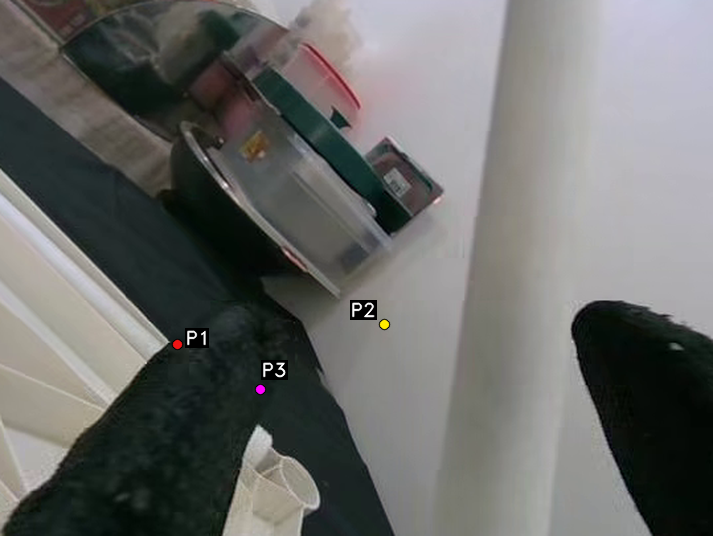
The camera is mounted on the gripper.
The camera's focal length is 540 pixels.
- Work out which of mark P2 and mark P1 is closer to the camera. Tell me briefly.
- Mark P1.
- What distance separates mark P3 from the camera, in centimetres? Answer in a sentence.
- The camera is 8.7 cm from mark P3.
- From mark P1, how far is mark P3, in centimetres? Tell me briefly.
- ~1.5 cm
